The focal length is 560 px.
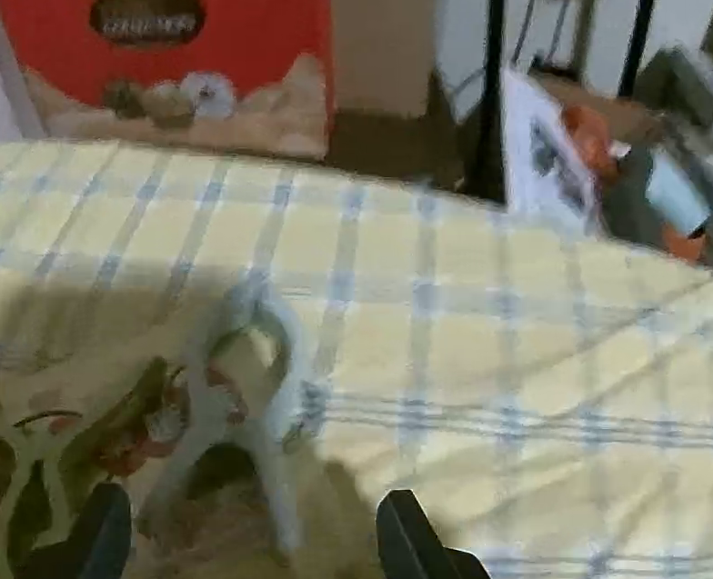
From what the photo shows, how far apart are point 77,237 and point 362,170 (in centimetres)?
37.0

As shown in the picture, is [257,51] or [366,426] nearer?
[366,426]

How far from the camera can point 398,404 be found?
16.5 centimetres

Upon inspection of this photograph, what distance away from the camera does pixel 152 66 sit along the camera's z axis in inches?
19.05

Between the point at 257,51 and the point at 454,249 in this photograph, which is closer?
the point at 454,249

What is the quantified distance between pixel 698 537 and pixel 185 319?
0.601 feet

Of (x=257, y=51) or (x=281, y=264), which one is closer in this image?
(x=281, y=264)

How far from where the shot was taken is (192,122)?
52.8 centimetres

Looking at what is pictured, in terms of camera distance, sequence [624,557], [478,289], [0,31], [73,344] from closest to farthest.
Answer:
1. [624,557]
2. [73,344]
3. [478,289]
4. [0,31]

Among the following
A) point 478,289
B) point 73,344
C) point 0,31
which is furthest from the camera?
point 0,31

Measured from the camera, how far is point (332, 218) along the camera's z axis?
0.720ft

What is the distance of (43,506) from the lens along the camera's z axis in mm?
122

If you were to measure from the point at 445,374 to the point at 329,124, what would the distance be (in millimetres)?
422

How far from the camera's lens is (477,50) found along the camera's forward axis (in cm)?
88.6

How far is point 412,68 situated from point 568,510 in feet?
1.677

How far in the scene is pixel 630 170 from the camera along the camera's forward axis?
51.4 centimetres

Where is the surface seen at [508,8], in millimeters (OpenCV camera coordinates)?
(272, -471, 838)

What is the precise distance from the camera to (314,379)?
16.9 cm

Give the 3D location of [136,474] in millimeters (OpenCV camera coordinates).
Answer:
(-60, 51, 140)

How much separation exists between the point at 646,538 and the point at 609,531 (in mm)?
13

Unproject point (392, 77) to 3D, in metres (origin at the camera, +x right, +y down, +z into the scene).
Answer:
(0.045, -0.226, 0.570)

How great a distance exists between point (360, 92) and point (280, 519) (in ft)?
1.725

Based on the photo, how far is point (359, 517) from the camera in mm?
140
